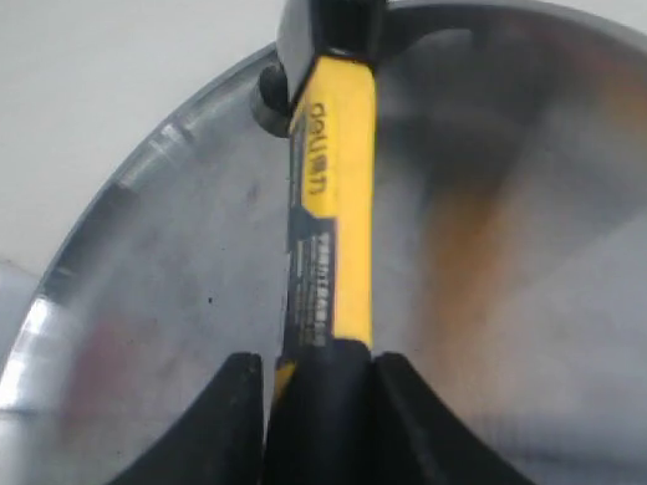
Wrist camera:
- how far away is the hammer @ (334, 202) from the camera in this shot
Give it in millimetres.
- Looks like 108 millimetres.
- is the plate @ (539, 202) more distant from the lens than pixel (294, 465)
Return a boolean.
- true
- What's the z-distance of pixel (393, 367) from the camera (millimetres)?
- Depth: 109 millimetres.
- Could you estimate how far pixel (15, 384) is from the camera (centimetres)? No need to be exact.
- Close to 23 centimetres.
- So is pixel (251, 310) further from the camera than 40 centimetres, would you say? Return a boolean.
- false
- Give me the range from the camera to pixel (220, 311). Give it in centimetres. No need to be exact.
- Maybe 20 centimetres.
